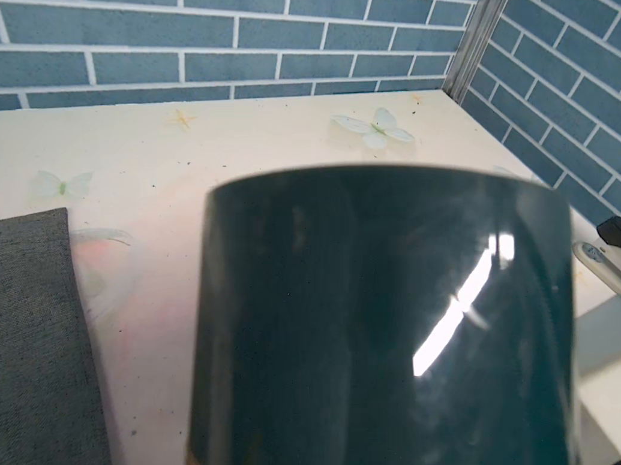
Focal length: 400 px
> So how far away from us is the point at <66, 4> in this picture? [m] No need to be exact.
The camera is 0.41 meters from the point at <66, 4>.
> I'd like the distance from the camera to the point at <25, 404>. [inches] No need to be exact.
Maybe 10 inches.
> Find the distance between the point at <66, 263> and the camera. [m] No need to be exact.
Looks like 0.32 meters.
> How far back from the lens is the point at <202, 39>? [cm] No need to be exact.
I'd say 49 centimeters.
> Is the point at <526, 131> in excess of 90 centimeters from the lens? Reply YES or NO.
NO.
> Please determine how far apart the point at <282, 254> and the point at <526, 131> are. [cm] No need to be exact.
Approximately 71 centimeters.
